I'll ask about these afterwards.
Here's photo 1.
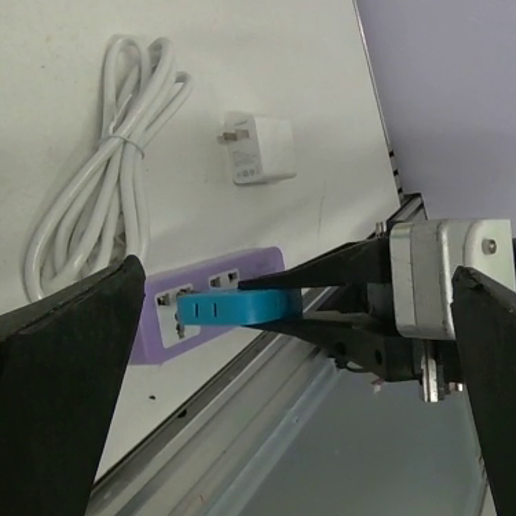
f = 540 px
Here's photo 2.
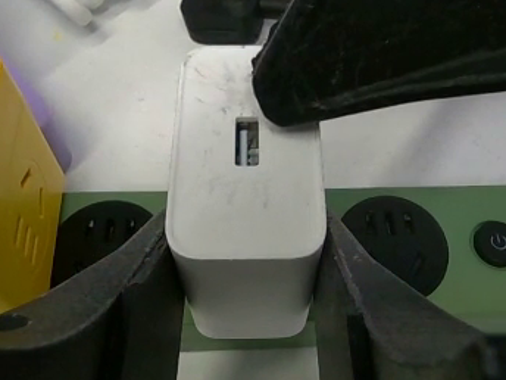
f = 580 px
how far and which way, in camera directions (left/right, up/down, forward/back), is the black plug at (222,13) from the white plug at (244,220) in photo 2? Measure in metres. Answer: left by 0.02, up by 0.07 and forward by 0.14
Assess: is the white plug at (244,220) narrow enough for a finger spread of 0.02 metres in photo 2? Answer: nope
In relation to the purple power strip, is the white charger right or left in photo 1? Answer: right
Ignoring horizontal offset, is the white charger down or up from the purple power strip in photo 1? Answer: up
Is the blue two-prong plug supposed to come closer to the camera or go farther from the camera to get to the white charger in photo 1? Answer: farther
